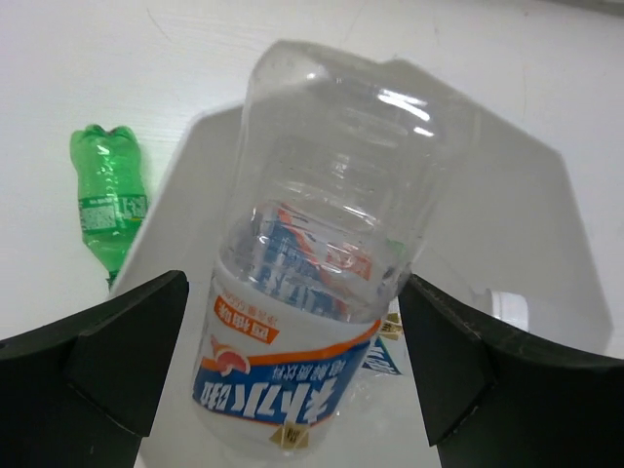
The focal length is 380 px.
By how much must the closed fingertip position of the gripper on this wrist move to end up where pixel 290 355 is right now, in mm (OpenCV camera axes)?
(0, 25, -14)

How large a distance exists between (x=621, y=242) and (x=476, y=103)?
28.6 cm

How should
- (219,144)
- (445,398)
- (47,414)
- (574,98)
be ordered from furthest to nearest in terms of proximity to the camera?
(574,98), (219,144), (445,398), (47,414)

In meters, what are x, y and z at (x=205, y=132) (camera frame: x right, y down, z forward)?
(-0.107, -0.114, 0.411)

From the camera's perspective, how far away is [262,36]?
0.42 metres

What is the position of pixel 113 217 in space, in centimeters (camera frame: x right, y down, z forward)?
(-17.1, -1.8, 34.0)

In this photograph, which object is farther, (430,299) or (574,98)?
(574,98)

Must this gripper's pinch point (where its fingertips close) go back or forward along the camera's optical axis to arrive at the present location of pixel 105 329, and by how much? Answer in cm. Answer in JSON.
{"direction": "back", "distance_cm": 5.8}

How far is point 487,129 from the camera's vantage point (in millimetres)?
478

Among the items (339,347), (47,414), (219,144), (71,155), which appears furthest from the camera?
(219,144)

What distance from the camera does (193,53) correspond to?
0.41 meters

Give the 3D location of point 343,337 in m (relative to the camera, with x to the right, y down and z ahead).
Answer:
(0.014, 0.036, 0.136)

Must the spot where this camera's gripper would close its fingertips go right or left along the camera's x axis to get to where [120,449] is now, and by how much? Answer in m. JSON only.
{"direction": "left", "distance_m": 0.043}

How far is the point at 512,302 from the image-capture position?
197mm

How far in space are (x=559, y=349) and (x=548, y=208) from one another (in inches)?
19.80

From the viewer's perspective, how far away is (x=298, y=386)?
0.14 m

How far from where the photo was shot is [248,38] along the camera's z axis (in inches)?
16.47

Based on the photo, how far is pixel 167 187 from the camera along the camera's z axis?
39.7 centimetres

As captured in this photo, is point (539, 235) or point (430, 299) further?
point (539, 235)

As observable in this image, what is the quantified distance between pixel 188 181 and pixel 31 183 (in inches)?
5.98

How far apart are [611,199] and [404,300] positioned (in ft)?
1.77

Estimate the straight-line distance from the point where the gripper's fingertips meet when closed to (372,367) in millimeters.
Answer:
85

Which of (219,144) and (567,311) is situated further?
(567,311)

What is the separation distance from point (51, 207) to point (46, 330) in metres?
0.36

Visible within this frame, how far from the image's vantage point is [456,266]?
1.547ft

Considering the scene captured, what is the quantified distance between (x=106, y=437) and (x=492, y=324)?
9.9 centimetres

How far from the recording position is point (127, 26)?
0.39 m
